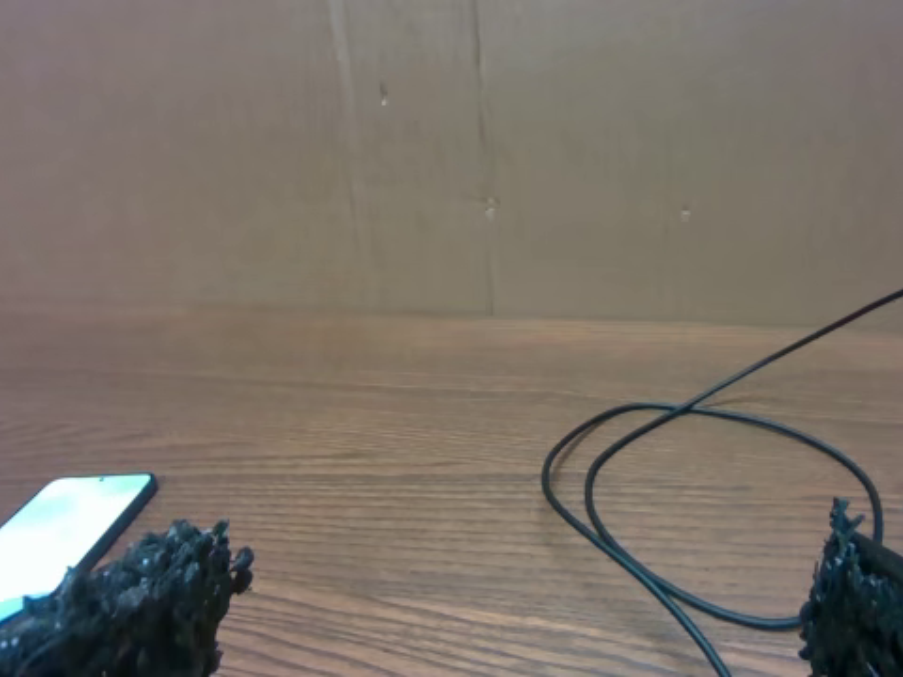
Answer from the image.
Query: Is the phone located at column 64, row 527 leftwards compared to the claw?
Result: Yep
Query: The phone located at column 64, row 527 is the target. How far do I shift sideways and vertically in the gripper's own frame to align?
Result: Left by 0.285 meters, then down by 0.191 meters.
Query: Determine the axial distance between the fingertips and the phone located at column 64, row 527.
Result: Approximately 0.216 meters.
